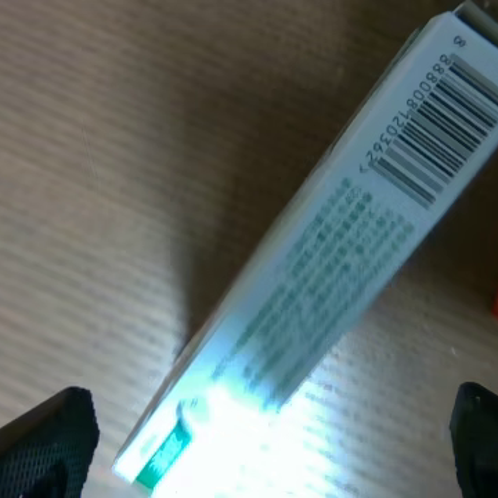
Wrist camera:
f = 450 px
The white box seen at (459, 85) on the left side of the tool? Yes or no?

no

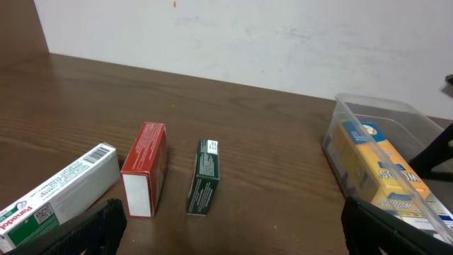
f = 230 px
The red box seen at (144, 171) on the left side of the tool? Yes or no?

yes

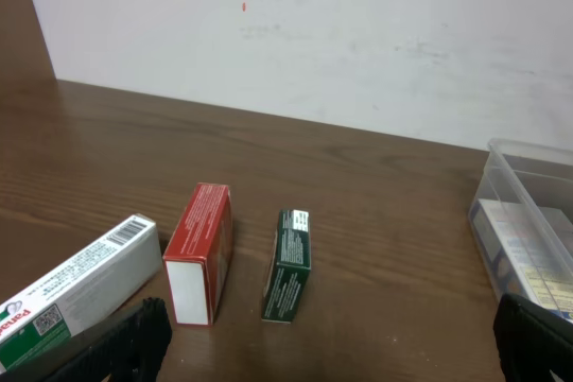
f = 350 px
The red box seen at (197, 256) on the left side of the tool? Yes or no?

yes

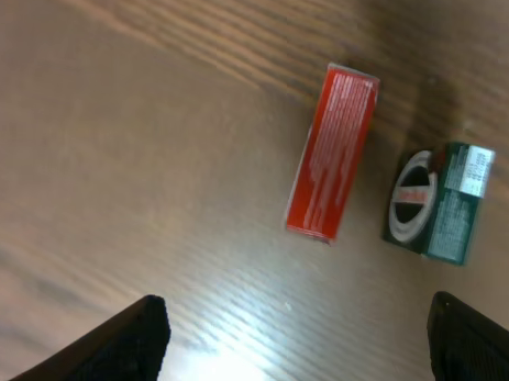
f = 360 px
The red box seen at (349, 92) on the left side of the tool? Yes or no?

no

